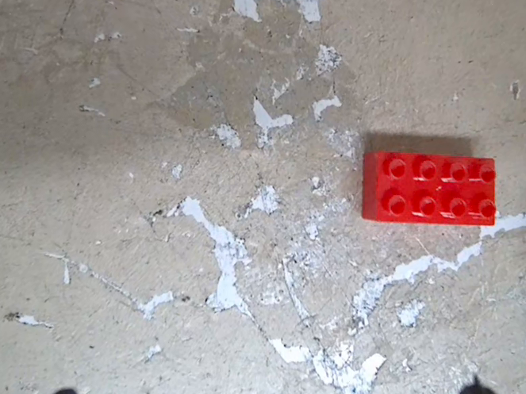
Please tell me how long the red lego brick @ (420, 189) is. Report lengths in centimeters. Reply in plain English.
Physically, the red lego brick @ (420, 189) is about 6.7 centimeters in length.
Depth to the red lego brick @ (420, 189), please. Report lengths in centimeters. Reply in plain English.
The red lego brick @ (420, 189) lies at roughly 25.9 centimeters from the camera.
